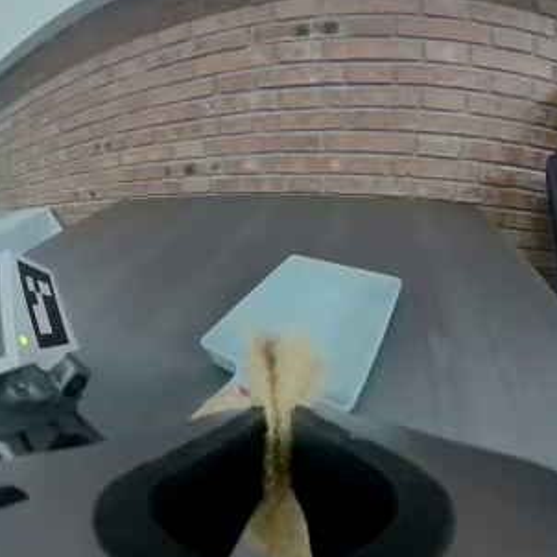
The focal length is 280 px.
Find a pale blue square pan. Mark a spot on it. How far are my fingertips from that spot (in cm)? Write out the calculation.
Where the fingertips would meet: at (259, 402), depth ≈ 10.7 cm
Pale blue square pan: at (340, 307), depth ≈ 34.9 cm
Forward = object depth - fingertip depth = 34.9 - 10.7 = 24.2 cm
Right of the fingertips ≈ 8.8 cm
Down from the fingertips ≈ -0.7 cm
Straight-line distance = √(forward² + right² + down²) = √(24.2² + 8.8² + (-0.7)²) = 25.8 cm
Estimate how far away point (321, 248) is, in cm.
49.8
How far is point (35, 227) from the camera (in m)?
1.01
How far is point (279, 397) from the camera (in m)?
0.11
